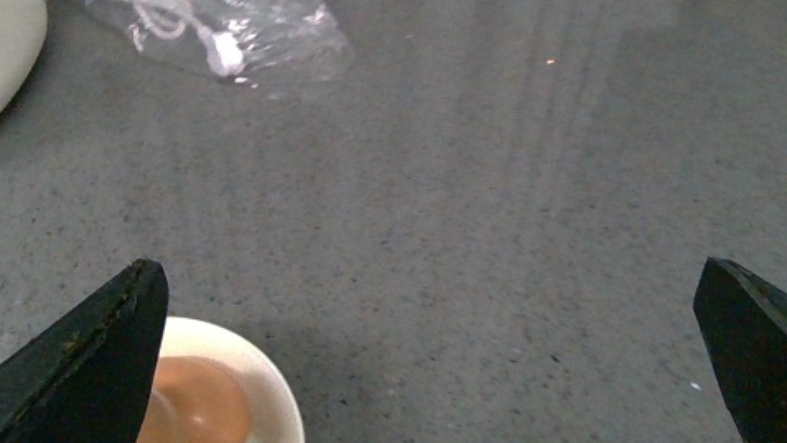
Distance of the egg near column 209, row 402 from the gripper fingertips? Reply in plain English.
I estimate 0.18m.
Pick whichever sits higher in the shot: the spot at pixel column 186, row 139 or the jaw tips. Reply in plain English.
In the shot, the spot at pixel column 186, row 139 appears higher than the jaw tips.
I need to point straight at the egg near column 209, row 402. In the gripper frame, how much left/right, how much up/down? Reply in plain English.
Move 0.07m left and 0.14m down.
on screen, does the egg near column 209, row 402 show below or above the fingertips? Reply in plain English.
In the image, the egg near column 209, row 402 is below the fingertips.
